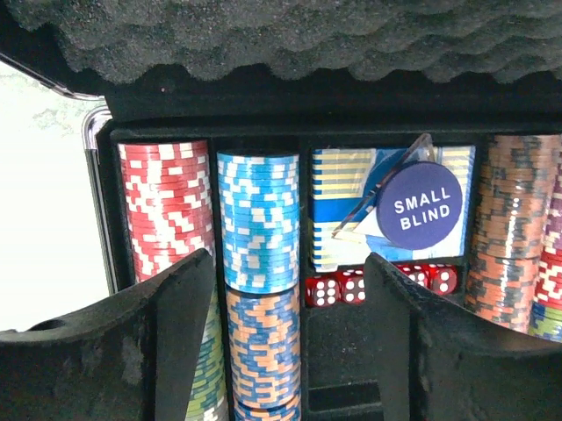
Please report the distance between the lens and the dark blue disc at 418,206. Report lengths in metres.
about 0.193 meters
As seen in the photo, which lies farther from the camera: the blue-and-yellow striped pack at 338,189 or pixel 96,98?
the blue-and-yellow striped pack at 338,189
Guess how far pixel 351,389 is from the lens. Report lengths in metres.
about 0.251 meters
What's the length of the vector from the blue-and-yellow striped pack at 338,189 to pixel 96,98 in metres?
about 0.118 meters
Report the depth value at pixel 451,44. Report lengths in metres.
about 0.145 meters
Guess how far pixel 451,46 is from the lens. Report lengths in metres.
about 0.146 meters
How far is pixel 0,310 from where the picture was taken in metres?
about 0.224 meters
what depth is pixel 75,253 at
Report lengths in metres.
about 0.220 meters
